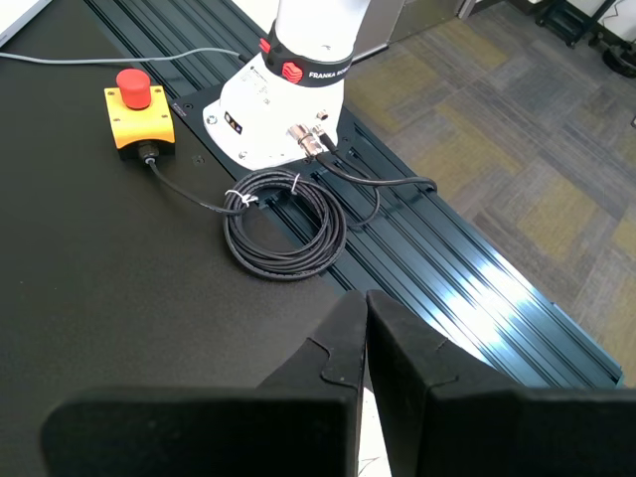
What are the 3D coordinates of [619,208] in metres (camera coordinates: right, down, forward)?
(1.419, -0.152, 1.866)

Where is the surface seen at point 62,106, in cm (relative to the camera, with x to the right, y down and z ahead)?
(-36.2, -18.1, 52.3)

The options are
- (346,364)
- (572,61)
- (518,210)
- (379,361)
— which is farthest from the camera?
(572,61)

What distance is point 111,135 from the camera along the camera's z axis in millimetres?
520

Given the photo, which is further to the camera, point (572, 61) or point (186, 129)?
point (572, 61)

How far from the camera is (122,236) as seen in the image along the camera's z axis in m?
0.45

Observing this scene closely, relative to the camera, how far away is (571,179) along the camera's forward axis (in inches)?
74.37

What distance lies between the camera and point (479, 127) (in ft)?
6.27

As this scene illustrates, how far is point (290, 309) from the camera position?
46.1cm

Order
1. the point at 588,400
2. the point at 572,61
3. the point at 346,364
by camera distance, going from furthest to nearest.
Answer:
the point at 572,61
the point at 346,364
the point at 588,400

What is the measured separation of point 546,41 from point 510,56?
48.3 centimetres

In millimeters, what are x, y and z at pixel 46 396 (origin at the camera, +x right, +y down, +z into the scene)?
(-263, 146, 358)

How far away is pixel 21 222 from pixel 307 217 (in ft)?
1.09

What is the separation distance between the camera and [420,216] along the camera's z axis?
0.58m

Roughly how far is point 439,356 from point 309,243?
1.340ft

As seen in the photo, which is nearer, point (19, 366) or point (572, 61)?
point (19, 366)

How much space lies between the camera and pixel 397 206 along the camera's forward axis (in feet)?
1.90

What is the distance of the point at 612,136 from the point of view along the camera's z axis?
2.20m

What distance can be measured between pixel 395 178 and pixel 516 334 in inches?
10.95

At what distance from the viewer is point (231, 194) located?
0.47 meters

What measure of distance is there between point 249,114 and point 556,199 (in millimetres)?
1719

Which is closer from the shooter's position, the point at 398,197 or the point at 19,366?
the point at 19,366

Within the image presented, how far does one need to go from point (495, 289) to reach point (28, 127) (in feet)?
2.17
